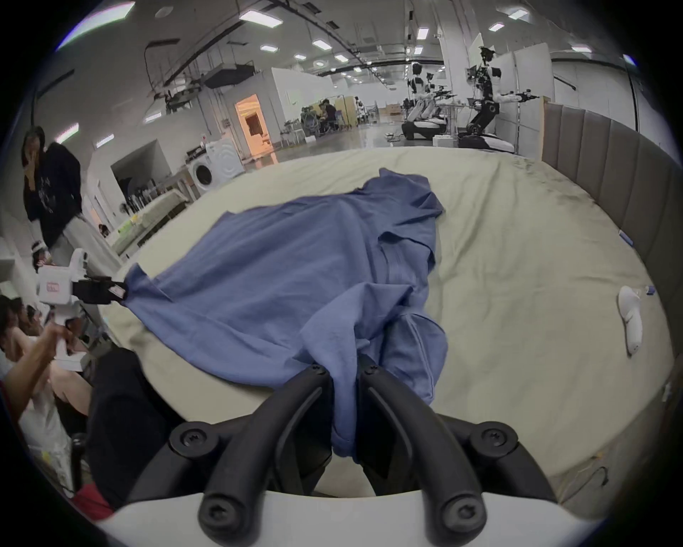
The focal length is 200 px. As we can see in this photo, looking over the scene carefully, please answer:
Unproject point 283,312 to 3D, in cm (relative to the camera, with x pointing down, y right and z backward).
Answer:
(4.0, -6.0, -20.1)

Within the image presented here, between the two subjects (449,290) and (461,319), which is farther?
(449,290)

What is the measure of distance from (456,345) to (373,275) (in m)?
0.112

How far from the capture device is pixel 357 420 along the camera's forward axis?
8.1 centimetres

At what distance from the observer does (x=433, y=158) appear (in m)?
0.616

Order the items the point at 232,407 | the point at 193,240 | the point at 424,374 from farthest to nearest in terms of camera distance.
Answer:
1. the point at 193,240
2. the point at 232,407
3. the point at 424,374

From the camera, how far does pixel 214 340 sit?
0.184 metres

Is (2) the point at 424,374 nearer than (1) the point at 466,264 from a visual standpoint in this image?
Yes

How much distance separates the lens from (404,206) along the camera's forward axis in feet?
1.128

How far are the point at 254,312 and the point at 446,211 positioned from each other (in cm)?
35.5

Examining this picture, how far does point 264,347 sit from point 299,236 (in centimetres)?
21.4

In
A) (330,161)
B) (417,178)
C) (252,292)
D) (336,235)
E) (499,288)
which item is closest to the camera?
(499,288)

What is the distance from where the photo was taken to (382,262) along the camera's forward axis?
0.233 meters

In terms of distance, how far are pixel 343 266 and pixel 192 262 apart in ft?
1.115

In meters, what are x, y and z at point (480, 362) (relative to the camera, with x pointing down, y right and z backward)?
(0.083, 0.130, -0.149)

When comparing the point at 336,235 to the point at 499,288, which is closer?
the point at 499,288

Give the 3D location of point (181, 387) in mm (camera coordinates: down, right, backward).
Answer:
(140, -197, -171)

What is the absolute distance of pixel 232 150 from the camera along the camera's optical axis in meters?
2.376

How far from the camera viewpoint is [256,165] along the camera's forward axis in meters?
4.227

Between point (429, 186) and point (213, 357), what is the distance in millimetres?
497

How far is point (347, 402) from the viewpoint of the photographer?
0.084 m

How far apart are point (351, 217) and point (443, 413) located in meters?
0.277

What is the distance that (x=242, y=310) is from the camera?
0.215 metres
